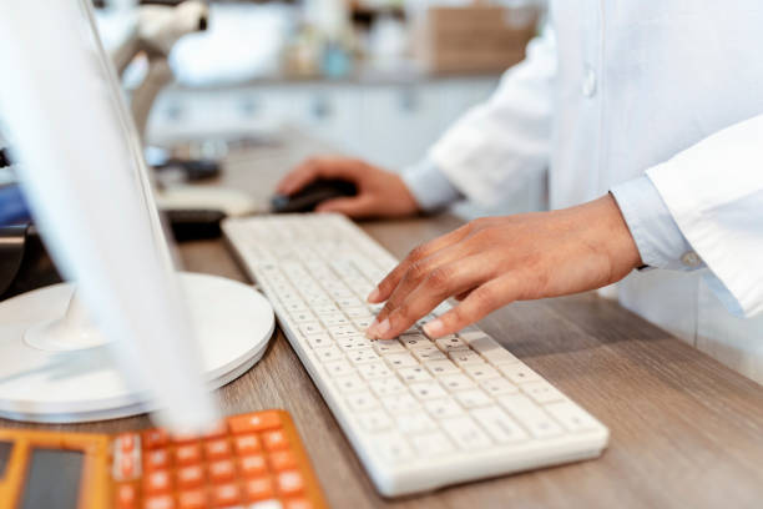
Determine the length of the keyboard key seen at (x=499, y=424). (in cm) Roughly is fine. Along its longest axis, the keyboard key seen at (x=499, y=424) measures 4 cm.
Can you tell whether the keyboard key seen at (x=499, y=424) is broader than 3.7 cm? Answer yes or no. No
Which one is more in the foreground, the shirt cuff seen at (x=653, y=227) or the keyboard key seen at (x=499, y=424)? From the camera's viewpoint, the closer of the shirt cuff seen at (x=653, y=227) and the keyboard key seen at (x=499, y=424) is the keyboard key.
